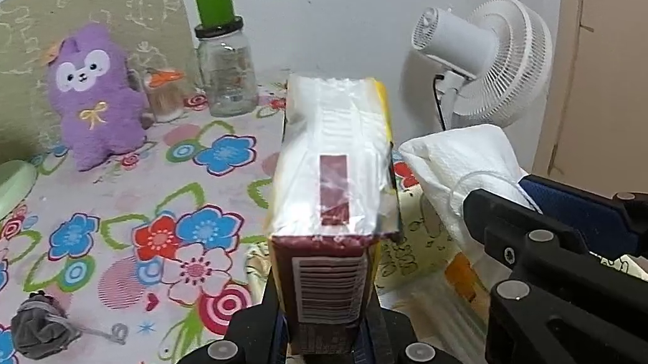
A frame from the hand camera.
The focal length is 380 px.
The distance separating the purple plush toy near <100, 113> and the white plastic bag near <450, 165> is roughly 50.2 cm.
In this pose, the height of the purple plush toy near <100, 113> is 16.5 cm.
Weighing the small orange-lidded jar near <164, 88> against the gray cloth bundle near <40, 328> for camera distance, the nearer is the gray cloth bundle.
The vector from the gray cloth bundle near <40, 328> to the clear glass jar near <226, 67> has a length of 41.7 cm.
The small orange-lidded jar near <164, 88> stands 8.1 cm high.
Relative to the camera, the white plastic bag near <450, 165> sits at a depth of 14.2 cm.
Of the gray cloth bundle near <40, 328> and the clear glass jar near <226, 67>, the gray cloth bundle is less tall.
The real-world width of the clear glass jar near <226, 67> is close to 7.7 cm.
